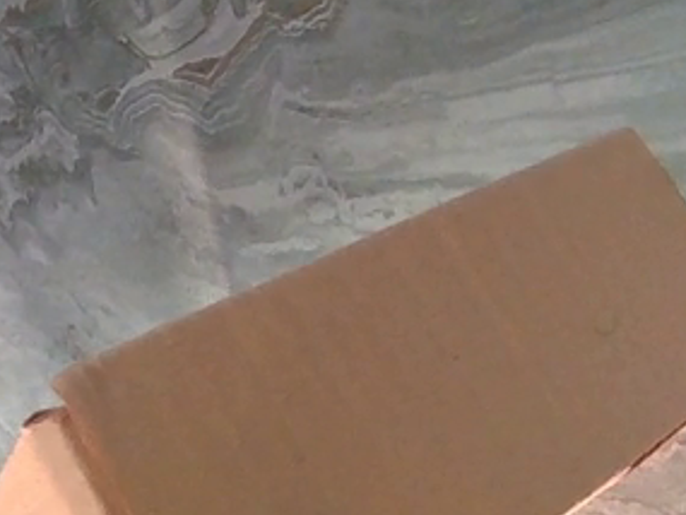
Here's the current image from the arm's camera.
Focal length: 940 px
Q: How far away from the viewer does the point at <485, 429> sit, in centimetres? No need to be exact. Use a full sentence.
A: The distance from the camera to the point at <485, 429> is 11 centimetres.
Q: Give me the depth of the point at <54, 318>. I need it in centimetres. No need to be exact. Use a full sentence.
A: The depth of the point at <54, 318> is 36 centimetres.
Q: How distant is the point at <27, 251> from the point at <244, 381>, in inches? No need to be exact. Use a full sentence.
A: The actual distance between the point at <244, 381> and the point at <27, 251> is close to 11 inches.
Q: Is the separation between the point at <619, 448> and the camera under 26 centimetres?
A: yes
